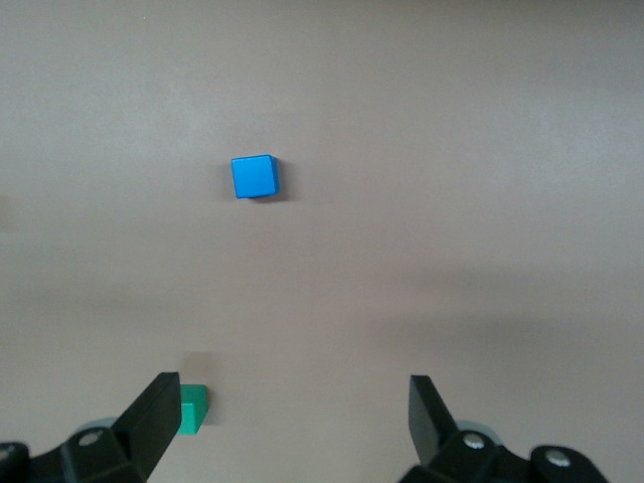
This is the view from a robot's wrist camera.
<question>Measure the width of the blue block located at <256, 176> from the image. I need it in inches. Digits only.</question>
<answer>2.2</answer>
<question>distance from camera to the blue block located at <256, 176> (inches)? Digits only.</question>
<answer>18.9</answer>
